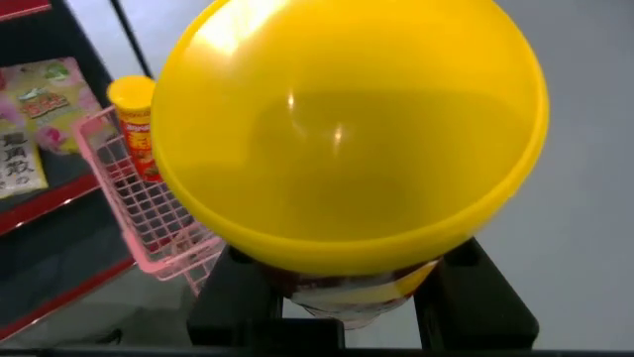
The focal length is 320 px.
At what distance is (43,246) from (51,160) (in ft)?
1.441

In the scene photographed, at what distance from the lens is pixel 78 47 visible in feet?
2.571

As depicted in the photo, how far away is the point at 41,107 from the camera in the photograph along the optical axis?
0.643 metres

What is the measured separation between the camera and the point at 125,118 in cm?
48.6

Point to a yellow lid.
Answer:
(346, 129)

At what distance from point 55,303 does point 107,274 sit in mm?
149

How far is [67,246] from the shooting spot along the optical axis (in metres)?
1.007

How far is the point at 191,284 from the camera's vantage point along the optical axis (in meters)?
1.031

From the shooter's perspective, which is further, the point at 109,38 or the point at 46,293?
the point at 109,38

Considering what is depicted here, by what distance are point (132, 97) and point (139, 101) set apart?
0.012 metres

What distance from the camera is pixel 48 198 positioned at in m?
0.708

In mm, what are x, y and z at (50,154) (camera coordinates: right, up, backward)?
(-594, 64, -728)

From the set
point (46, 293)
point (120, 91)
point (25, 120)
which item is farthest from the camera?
point (46, 293)

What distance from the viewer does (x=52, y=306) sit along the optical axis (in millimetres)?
971

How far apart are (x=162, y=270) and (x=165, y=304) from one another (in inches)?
29.09

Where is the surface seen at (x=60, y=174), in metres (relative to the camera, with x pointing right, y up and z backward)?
(-0.559, 0.019, -0.716)

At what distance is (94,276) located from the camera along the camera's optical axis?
3.266 ft

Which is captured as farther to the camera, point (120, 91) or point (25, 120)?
point (25, 120)
